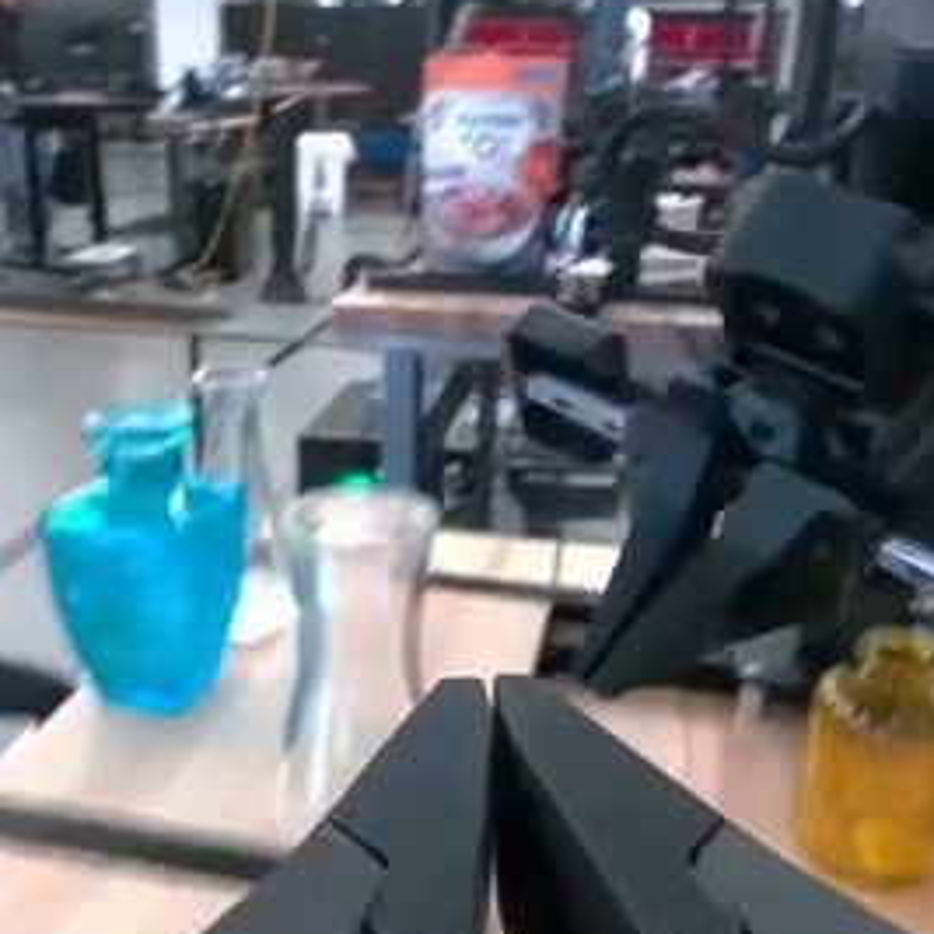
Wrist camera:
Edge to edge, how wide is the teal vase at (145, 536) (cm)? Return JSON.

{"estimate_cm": 8.2}

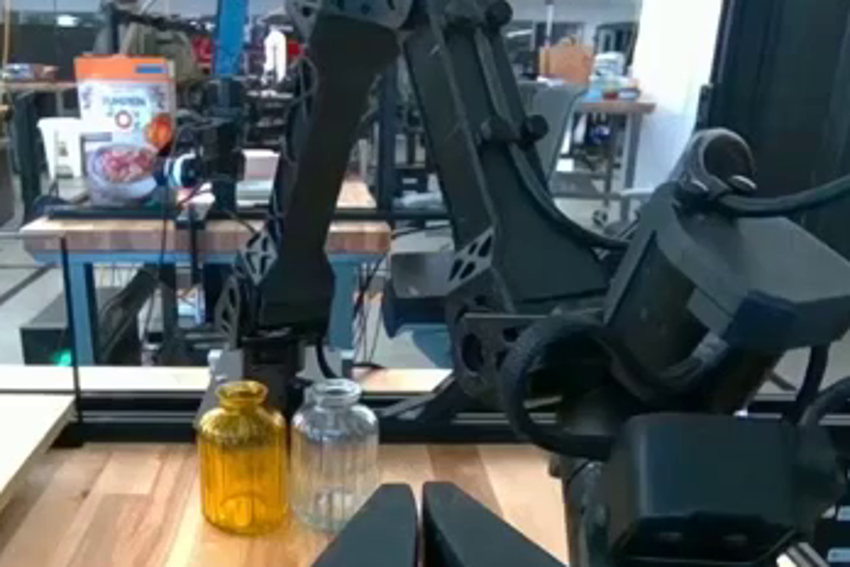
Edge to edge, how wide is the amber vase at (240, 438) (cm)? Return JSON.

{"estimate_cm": 5.7}

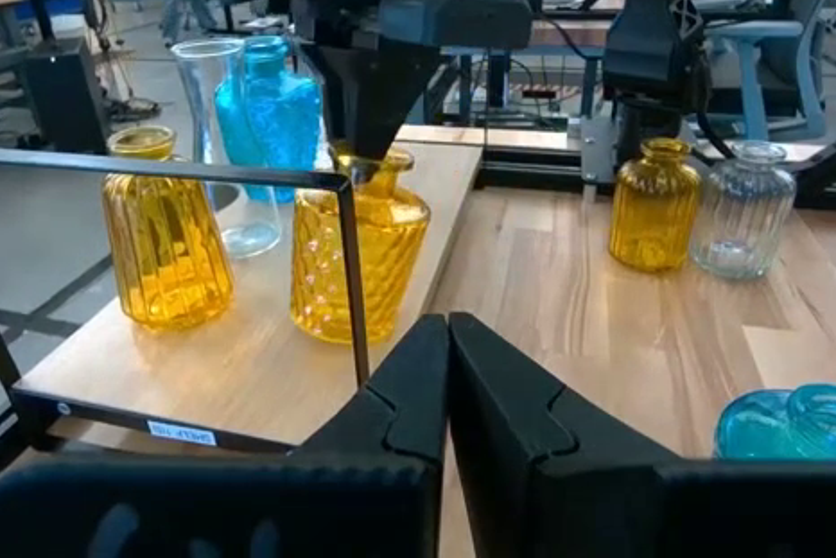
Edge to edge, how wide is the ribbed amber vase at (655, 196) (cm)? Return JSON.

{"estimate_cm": 5.9}

